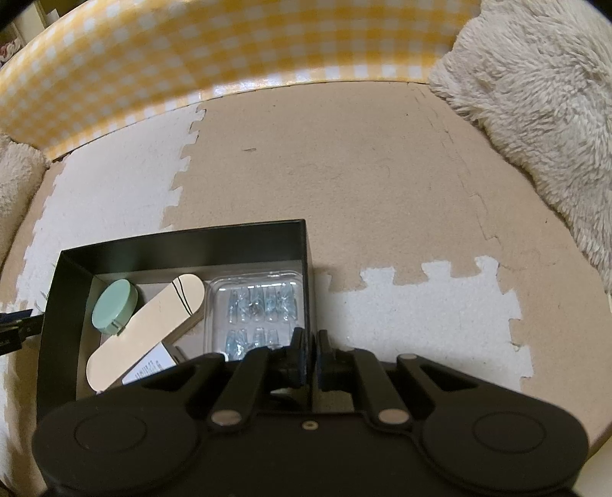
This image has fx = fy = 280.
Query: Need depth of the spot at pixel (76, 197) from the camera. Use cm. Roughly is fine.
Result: 29 centimeters or so.
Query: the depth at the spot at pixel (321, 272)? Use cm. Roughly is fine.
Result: Estimated at 21 centimeters.
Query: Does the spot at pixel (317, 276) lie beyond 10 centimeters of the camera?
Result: Yes
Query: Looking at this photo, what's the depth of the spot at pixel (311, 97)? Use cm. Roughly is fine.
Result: The spot at pixel (311, 97) sits about 31 centimeters away.
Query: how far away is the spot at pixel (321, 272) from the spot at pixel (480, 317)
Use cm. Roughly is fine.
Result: About 13 centimeters, straight-line.
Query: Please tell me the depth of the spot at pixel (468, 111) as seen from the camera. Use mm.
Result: It's 267 millimeters away.
